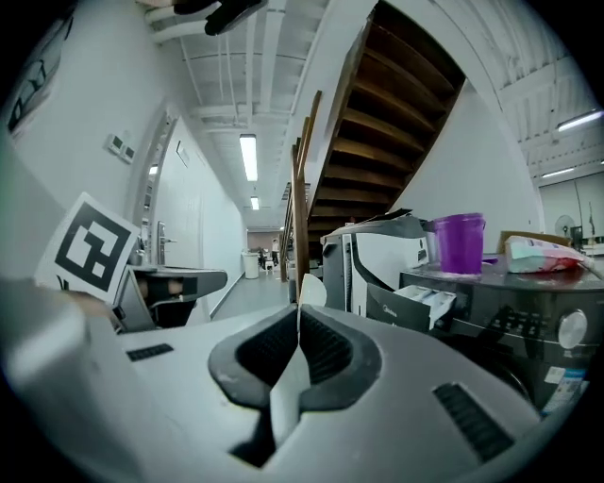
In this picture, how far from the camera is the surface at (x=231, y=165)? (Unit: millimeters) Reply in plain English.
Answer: In camera coordinates, the surface at (x=231, y=165) has a depth of 2476 mm.
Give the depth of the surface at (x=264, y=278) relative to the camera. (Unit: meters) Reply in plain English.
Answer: From the lens, the surface at (x=264, y=278) is about 4.105 m away.
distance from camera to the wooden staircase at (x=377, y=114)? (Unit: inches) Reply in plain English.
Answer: Along the camera's viewing axis, the wooden staircase at (x=377, y=114) is 38.5 in out.
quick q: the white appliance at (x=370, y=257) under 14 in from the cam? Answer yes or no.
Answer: no
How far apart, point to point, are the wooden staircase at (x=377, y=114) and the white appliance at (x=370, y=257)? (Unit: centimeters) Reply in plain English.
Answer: In the real scene, the wooden staircase at (x=377, y=114) and the white appliance at (x=370, y=257) are separated by 130.7 cm, point to point.
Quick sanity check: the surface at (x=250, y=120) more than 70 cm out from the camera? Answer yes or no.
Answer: yes
